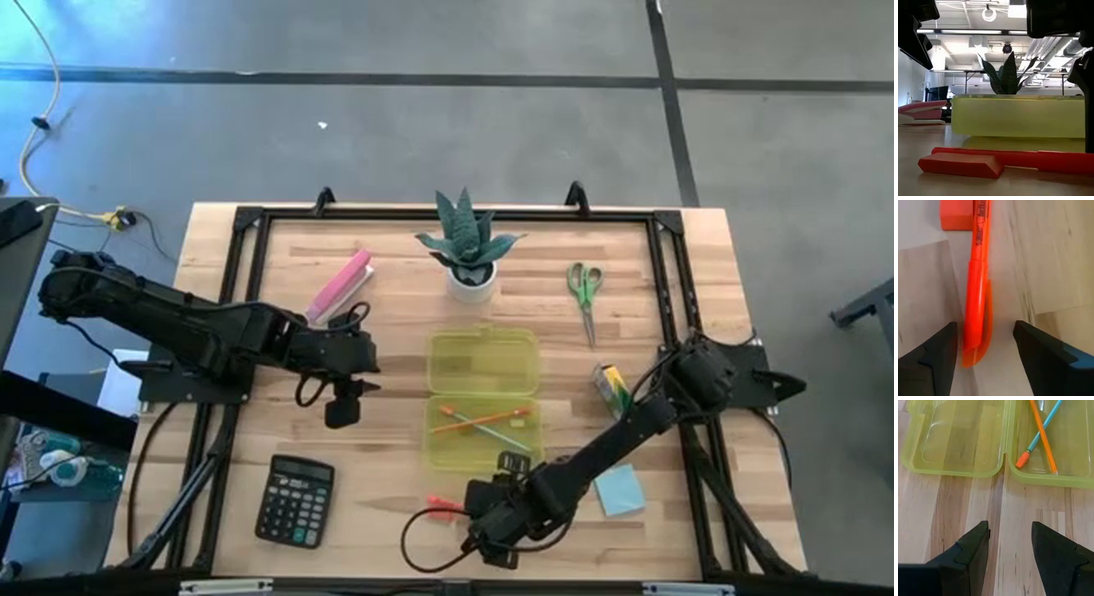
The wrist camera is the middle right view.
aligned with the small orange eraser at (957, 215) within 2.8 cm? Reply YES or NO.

NO.

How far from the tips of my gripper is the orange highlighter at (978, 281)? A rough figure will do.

0.04 m.

